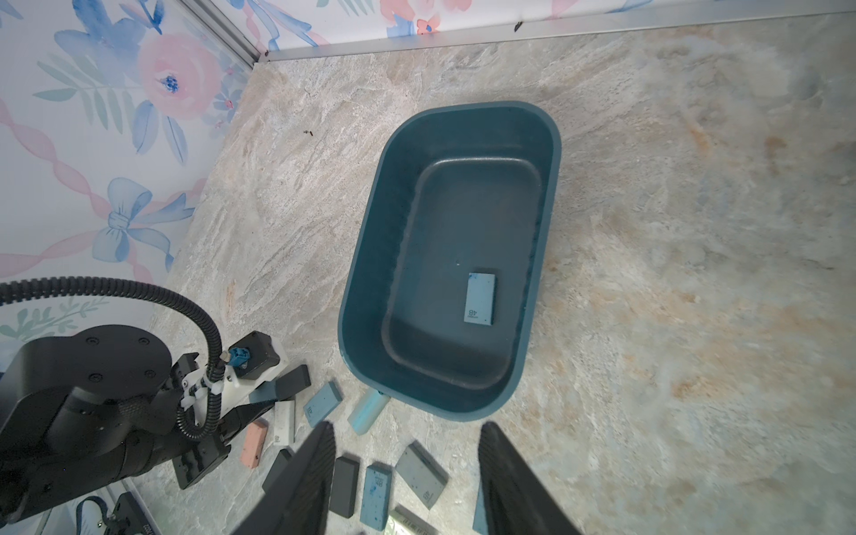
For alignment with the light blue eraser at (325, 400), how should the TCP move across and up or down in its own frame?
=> Left: 9.3 cm and down: 18.1 cm.
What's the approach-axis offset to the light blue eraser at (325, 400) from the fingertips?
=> 17.2 cm.
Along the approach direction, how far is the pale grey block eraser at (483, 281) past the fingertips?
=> 18.4 cm.
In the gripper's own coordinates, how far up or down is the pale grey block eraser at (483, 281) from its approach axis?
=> Down: 4.9 cm.
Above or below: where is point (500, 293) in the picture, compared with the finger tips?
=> Above.
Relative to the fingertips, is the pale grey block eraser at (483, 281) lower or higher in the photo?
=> Higher.
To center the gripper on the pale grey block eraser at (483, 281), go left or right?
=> Right.
